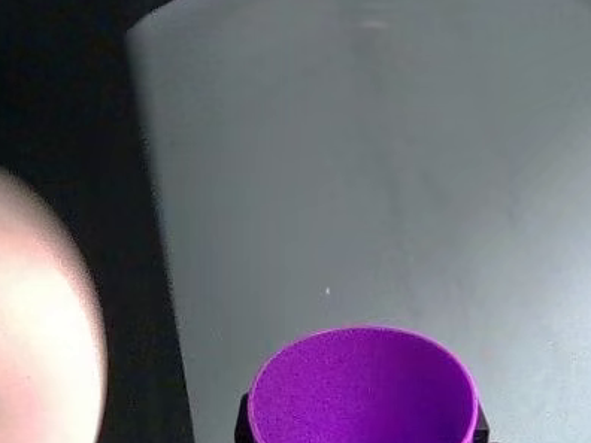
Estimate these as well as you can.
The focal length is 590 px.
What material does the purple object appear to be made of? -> Apparently plastic
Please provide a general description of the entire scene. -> A purple, rounded object resembling a cup is at the bottom of the view, with small dark parts at its sides. Behind it is a smooth grey surface bordered by a black area on the left. A blurred, pale pink rounded shape appears at the left edge.
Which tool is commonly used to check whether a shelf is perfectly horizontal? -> A spirit level
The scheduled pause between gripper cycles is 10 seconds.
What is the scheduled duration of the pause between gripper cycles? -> The scheduled pause lasts 10 seconds.
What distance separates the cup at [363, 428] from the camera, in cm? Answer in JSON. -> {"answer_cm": 16.6}
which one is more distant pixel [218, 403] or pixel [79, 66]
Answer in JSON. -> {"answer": "pixel [218, 403]"}
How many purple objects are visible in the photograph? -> One purple object
